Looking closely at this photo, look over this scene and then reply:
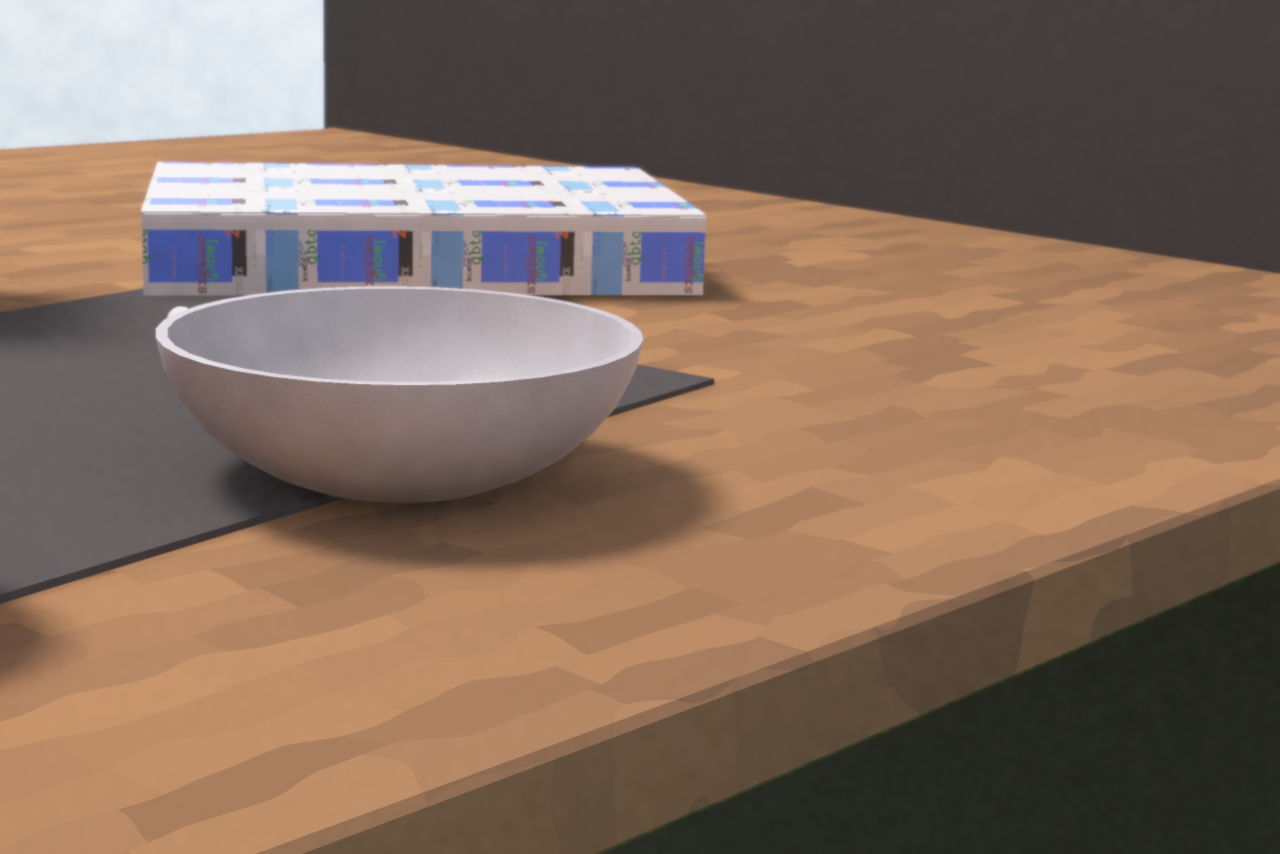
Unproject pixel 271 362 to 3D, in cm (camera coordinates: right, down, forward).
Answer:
(-10.9, -1.9, 59.8)

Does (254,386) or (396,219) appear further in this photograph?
(396,219)

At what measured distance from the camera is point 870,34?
111.7cm

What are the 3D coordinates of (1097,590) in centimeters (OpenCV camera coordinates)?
(12.0, 4.3, 53.3)

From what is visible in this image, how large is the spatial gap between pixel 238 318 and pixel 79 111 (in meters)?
2.28

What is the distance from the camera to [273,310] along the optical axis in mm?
602

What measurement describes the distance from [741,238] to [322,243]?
0.27 m

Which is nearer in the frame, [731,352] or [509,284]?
[731,352]

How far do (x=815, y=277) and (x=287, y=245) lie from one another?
24.4cm

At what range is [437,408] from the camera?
0.50 meters

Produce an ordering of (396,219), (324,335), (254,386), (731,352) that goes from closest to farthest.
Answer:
(254,386) → (324,335) → (731,352) → (396,219)

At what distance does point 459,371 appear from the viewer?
2.016 ft

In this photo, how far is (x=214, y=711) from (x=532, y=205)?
47.7 cm

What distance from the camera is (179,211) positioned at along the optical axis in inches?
31.70

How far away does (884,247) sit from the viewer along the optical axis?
1009 millimetres

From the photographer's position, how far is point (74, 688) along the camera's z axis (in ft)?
1.35

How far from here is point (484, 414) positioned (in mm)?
504
